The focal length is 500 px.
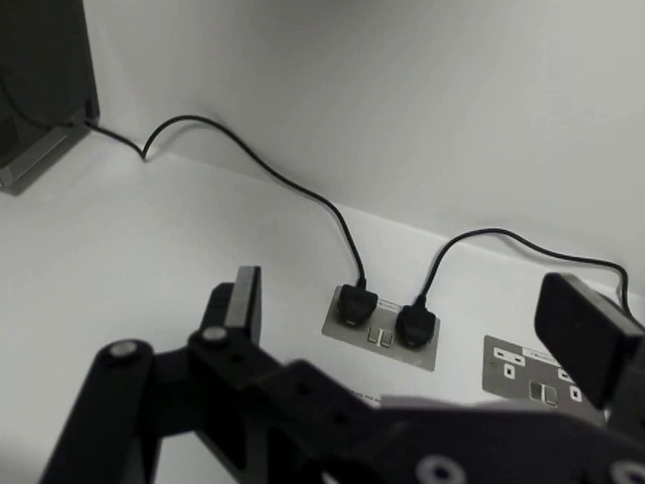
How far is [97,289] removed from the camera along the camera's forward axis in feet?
2.021

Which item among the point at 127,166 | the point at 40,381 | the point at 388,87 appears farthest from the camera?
the point at 127,166

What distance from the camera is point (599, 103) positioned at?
62.1cm

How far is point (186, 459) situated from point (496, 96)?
21.76 inches

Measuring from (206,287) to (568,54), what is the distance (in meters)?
0.513

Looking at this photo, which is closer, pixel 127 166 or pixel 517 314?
pixel 517 314

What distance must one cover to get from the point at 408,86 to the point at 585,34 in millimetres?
197

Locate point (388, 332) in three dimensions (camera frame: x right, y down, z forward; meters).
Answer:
(0.084, 0.117, 0.658)

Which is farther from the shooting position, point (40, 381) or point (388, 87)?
point (388, 87)

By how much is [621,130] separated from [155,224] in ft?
2.023

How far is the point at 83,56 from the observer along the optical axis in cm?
72.5

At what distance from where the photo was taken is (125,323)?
590mm

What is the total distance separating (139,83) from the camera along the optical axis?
756 millimetres

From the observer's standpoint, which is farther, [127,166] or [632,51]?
[127,166]

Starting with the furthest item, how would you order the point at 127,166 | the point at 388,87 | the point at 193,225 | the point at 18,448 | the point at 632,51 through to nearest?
the point at 127,166, the point at 193,225, the point at 388,87, the point at 632,51, the point at 18,448

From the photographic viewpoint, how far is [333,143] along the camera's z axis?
74.2 cm

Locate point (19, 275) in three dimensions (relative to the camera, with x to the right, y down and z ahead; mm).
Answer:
(-385, 42, 609)

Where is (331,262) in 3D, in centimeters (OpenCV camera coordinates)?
(1.2, 3.0, 72.4)

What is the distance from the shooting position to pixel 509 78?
24.67 inches

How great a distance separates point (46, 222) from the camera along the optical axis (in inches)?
26.68

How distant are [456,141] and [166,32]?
0.430 m

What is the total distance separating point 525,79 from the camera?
622mm

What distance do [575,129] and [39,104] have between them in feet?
2.309
